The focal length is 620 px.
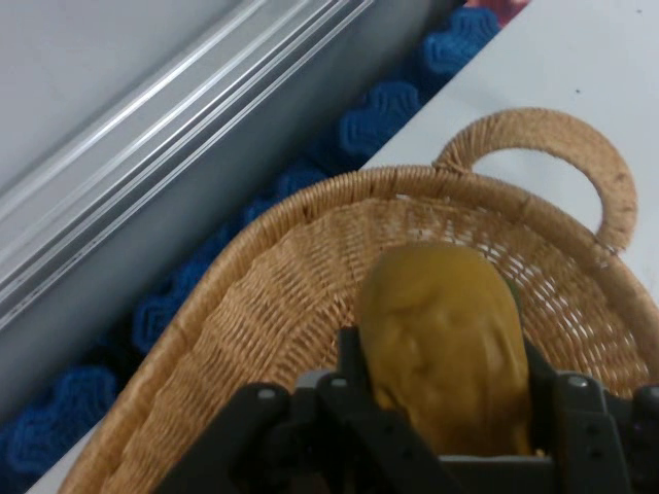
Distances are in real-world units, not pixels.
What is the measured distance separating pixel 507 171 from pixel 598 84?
0.116 metres

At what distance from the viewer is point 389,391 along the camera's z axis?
146 mm

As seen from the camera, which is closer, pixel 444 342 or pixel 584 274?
pixel 444 342

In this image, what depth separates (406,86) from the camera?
0.754m

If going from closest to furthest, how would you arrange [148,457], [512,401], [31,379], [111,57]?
[512,401] < [148,457] < [111,57] < [31,379]

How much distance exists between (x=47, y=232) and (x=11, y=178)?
0.045m

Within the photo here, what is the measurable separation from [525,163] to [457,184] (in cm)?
10.4

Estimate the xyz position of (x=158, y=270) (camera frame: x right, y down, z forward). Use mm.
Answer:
(-187, 26, 679)

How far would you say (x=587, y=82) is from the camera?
1.597ft

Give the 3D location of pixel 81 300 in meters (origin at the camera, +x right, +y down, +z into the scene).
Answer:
(-0.237, 0.051, 0.598)

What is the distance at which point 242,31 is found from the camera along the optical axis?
1.703ft

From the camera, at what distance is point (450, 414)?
14.1cm

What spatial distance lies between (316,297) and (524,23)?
30.8 cm

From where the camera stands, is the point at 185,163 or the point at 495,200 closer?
the point at 495,200

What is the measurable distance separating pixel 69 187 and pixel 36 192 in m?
0.023

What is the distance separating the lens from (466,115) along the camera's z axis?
48.8 centimetres

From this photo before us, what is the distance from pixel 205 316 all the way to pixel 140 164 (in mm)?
210

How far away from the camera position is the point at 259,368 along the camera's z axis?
0.354 m

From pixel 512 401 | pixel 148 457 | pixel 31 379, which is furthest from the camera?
pixel 31 379

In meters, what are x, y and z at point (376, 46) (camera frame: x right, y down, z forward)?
(0.055, -0.239, 0.748)

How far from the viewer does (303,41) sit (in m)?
0.565

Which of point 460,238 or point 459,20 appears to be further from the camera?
point 459,20

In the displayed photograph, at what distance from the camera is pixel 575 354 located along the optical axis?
34.9cm
